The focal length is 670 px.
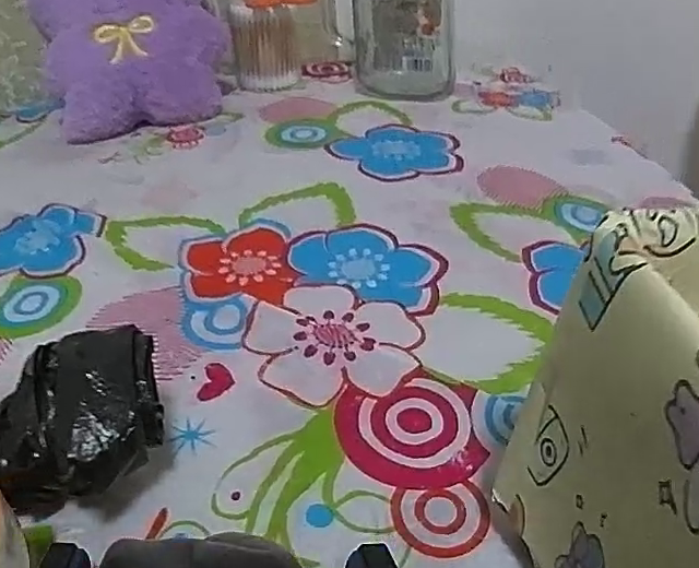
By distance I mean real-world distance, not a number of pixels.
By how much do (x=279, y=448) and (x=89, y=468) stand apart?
6.7 centimetres

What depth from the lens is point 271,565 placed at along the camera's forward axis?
10.4cm

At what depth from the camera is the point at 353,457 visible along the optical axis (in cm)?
20.8

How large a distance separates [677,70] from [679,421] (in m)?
0.746

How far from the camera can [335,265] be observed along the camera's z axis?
30.3 centimetres

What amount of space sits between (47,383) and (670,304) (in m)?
0.155

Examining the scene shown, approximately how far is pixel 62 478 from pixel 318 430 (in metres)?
0.087

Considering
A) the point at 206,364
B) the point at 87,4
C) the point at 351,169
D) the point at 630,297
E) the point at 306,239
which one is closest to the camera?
the point at 630,297

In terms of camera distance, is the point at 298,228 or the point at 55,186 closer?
the point at 298,228

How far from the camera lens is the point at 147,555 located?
10.5cm

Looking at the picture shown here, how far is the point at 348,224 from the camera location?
337mm

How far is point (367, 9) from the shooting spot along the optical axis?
47.5cm

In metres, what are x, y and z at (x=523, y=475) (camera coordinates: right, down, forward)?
(0.045, 0.047, 0.162)

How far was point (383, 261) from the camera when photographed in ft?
1.001

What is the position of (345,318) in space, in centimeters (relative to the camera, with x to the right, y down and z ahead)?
(-0.2, 1.4, 26.9)

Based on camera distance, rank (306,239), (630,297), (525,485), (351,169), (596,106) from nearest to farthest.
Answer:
1. (630,297)
2. (525,485)
3. (306,239)
4. (351,169)
5. (596,106)

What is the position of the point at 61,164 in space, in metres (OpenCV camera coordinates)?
(-0.192, -0.087, 0.427)

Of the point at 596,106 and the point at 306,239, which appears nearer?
the point at 306,239

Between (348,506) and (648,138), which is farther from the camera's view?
(648,138)

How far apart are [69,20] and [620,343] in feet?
1.496

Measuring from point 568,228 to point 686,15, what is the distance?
520mm

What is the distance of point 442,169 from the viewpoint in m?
0.391

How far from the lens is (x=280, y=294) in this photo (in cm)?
28.5
